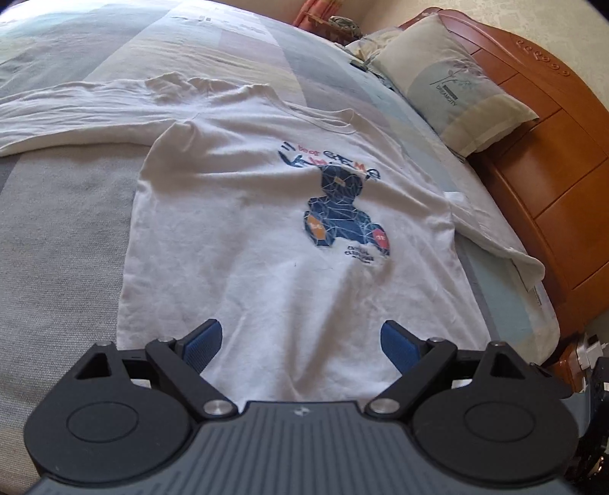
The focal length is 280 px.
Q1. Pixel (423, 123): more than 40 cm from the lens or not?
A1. Yes

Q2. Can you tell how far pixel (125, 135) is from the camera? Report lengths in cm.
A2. Approx. 20.5 cm

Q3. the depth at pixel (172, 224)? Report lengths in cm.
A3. Approx. 19.4 cm

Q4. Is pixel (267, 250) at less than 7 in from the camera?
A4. No

